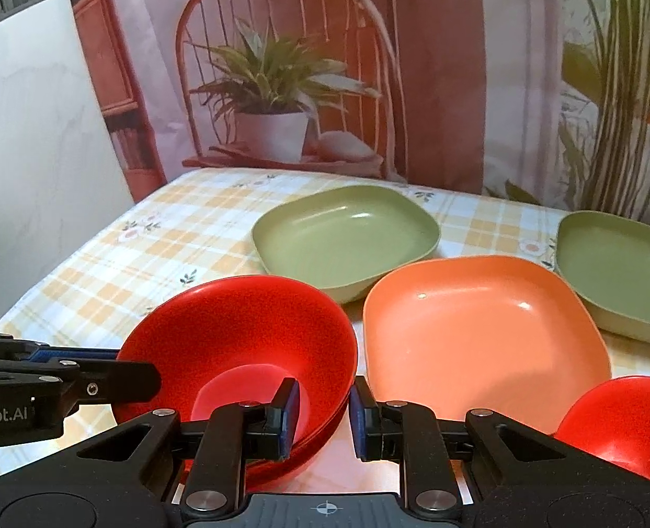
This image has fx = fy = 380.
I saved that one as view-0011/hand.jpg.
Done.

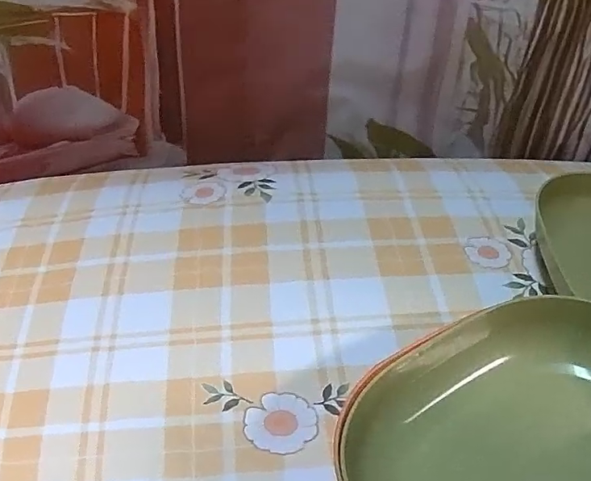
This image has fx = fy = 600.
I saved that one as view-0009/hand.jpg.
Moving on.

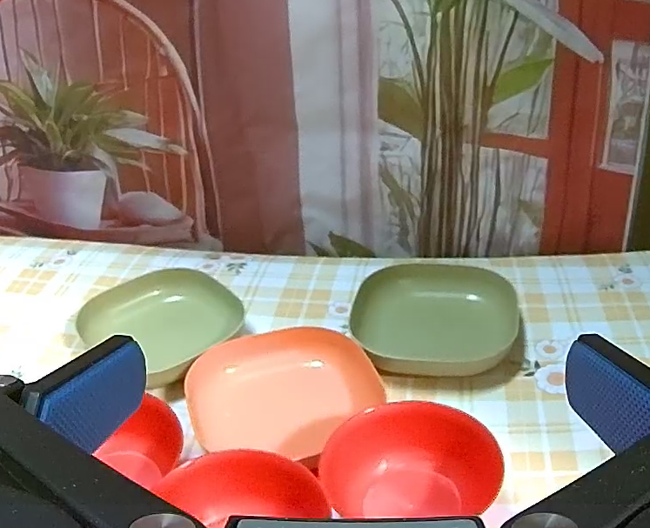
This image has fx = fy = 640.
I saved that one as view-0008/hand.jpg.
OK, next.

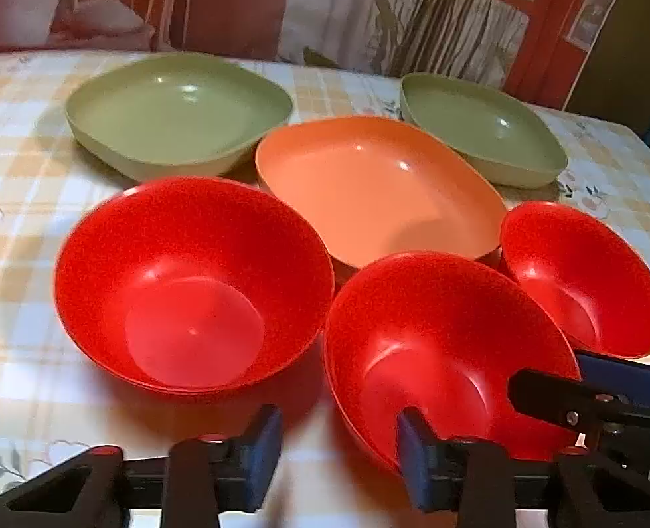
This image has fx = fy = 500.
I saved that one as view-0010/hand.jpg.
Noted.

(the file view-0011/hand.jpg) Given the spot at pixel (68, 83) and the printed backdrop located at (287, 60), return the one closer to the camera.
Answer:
printed backdrop located at (287, 60)
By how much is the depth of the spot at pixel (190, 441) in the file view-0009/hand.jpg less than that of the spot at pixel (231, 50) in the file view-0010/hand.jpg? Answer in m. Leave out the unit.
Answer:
0.296
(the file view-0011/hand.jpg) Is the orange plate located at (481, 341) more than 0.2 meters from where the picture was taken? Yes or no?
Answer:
Yes
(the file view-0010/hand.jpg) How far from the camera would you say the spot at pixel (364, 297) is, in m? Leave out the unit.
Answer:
0.205
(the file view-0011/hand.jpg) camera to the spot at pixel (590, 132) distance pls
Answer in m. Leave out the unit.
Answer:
0.371
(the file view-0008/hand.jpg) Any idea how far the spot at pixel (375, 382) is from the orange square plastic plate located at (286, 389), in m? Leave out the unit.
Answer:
0.077
